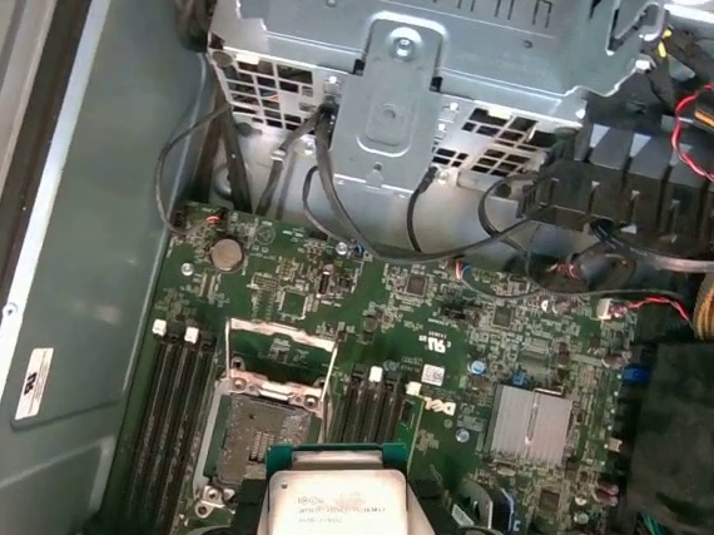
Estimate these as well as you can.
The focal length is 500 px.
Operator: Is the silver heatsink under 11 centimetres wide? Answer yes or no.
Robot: Yes.
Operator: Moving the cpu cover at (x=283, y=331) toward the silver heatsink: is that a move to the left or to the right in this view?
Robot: Right.
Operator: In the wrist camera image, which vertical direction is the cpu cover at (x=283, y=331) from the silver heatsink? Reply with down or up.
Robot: Up.
